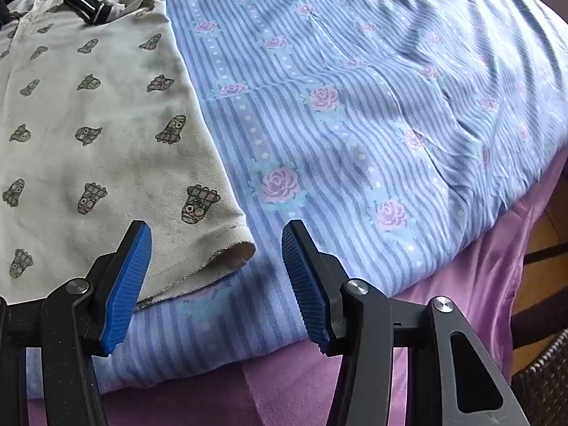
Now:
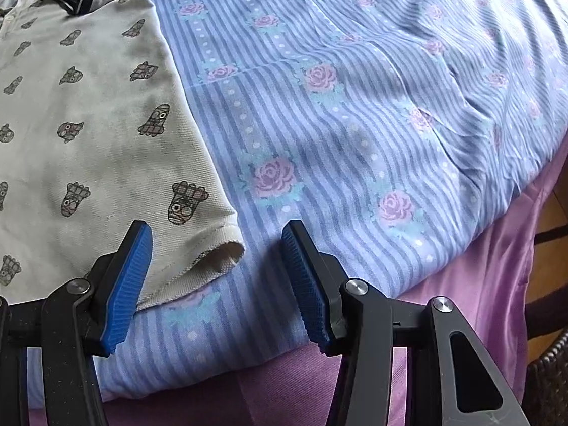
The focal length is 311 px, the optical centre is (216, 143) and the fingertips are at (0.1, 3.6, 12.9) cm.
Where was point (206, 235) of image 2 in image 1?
[218, 234]
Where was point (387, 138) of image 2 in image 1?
[383, 154]
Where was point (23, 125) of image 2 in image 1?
[41, 126]
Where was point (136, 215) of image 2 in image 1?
[152, 214]
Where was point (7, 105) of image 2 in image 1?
[24, 106]
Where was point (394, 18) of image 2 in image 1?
[394, 44]
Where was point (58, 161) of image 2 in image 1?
[76, 162]
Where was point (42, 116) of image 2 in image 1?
[60, 119]
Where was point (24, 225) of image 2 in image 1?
[40, 221]
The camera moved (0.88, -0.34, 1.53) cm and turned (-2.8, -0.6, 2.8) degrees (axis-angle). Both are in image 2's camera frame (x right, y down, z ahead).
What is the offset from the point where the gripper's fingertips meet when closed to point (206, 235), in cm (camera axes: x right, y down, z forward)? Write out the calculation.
In image 1: (218, 234)
Lens distortion: small
With the camera's turn undone = (218, 234) rotated by (2.8, 0.6, -2.8) degrees = (225, 217)
Parallax in x = 225 - 206 = 19 px
Pixels from centre = 225 - 216 = 9 px
Depth = (focal length × move right - pixels from centre × move ahead) / parallax = (311 × 0.88 - 9 × 1.53) / 19 = (273.68 - 13.77) / 19 = 259.91 / 19 = 13.7 cm
Right of the camera = (x - centre x) × depth / focal length = (206 - 216) × 13.7 / 311 = -0.4 cm
Down from the camera = (y - centre y) × depth / focal length = (235 - 143) × 13.7 / 311 = 4.1 cm
From the fingertips = (right, down, depth) - fingertips = (-0.4, 4.1, 13.7) - (0.1, 3.6, 12.9) = (-0.5, 0.5, 0.8) cm
If I closed now, would that point be between the fingertips? maybe
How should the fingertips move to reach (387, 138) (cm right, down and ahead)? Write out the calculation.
In image 1: (383, 154)
Lens distortion: too large to triangulate
Depth ≈ 14.8 cm
Right of the camera ≈ 9.1 cm
Down from the camera ≈ -0.3 cm
From the fingertips = (right, down, depth) - fingertips = (9.1, -0.3, 14.8) - (0.1, 3.6, 12.9) = (9.0, -3.9, 1.9) cm
If I closed now, would that point be between the fingertips? no
